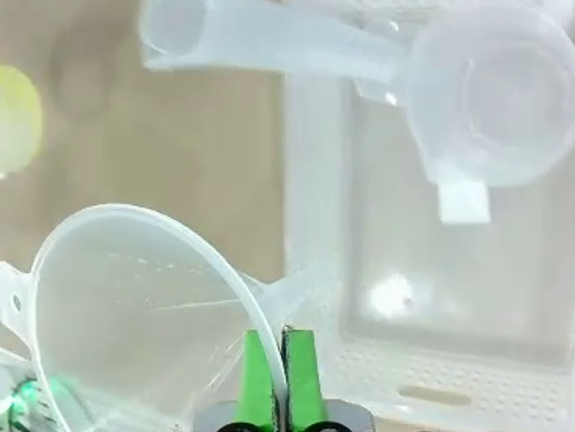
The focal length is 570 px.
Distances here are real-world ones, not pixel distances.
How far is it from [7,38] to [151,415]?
0.59m

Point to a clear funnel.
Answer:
[134, 307]

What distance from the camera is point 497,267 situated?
1.318 ft

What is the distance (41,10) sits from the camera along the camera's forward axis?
0.57m

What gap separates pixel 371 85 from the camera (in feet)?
1.38

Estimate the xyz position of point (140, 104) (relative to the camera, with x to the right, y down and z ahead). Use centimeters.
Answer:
(-14.0, -10.7, 52.5)

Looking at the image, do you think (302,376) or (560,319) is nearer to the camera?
(302,376)

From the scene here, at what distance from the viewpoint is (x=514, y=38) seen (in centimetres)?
36.6

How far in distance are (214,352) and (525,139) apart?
0.947 feet

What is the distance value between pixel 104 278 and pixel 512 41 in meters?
0.33

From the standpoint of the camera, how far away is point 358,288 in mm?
457

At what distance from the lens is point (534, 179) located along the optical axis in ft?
1.22

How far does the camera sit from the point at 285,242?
18.54 inches

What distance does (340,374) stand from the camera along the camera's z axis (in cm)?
47.8

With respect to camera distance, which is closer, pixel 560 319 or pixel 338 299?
pixel 560 319

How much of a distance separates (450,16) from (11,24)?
503mm

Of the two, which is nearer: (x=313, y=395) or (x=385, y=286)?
(x=313, y=395)

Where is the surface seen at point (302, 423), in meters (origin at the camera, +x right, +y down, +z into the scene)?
(0.003, 0.042, 0.111)
